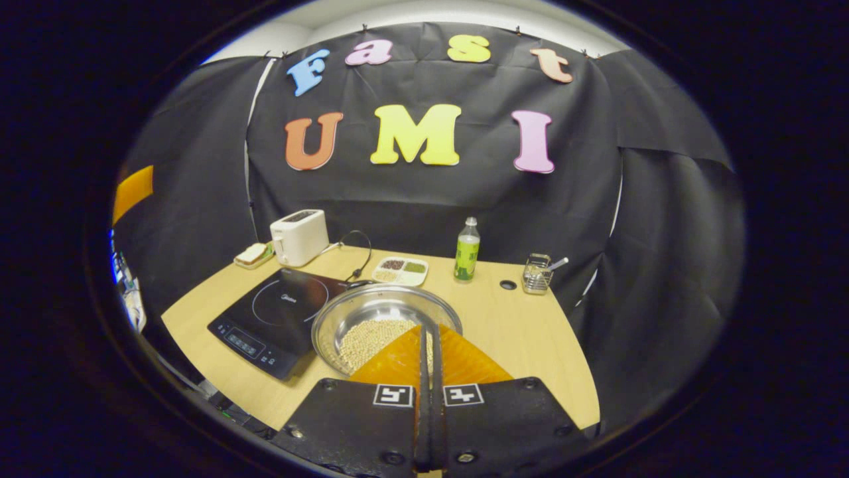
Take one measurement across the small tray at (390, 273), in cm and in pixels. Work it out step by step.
Actual size: about 16.0 cm
Opposite edges: (376, 267), (426, 274)
Size in the image = sqrt((426 - 376)^2 + (274 - 267)^2) = 50 px
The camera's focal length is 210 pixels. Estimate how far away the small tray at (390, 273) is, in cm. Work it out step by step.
Depth = focal length * actual size / size in the image = 210 * 16.0 / 50 = 67.2 cm
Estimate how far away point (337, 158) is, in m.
0.80
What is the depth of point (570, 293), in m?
0.85
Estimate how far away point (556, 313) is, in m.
0.46
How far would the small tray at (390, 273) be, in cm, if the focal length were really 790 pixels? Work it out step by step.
Depth = focal length * actual size / size in the image = 790 * 16.0 / 50 = 252.8 cm
